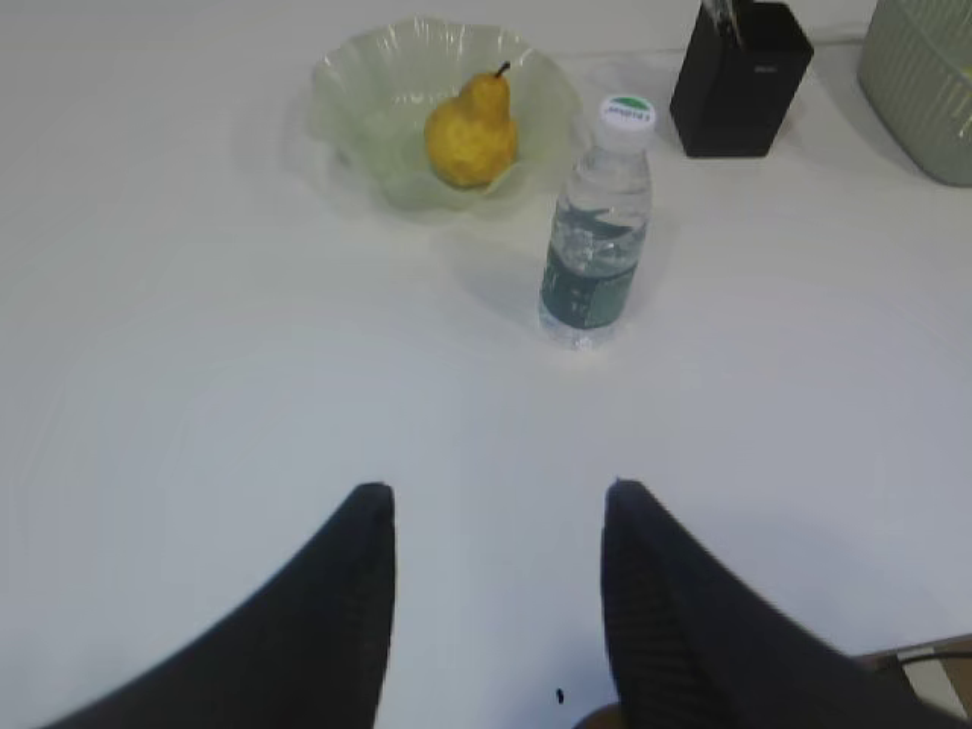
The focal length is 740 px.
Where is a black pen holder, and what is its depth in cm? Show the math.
Position in the image: (740, 79)
Edges: (683, 63), (791, 98)
Size in the image = √((791 − 683)² + (98 − 63)²) = 114 px
Physical size ≈ 9.2 cm
Depth = focal length × physical size ÷ size in the image = 740 × 9.2 ÷ 114 = 59.7 cm
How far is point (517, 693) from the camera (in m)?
0.381
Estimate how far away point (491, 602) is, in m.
0.406
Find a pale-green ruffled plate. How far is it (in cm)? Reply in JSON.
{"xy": [353, 79], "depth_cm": 60.2}
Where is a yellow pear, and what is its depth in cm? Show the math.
Position in the image: (473, 132)
Edges: (465, 84), (477, 188)
Size in the image = √((477 − 465)² + (188 − 84)²) = 105 px
Physical size ≈ 7.5 cm
Depth = focal length × physical size ÷ size in the image = 740 × 7.5 ÷ 105 = 52.9 cm
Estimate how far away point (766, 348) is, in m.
0.522
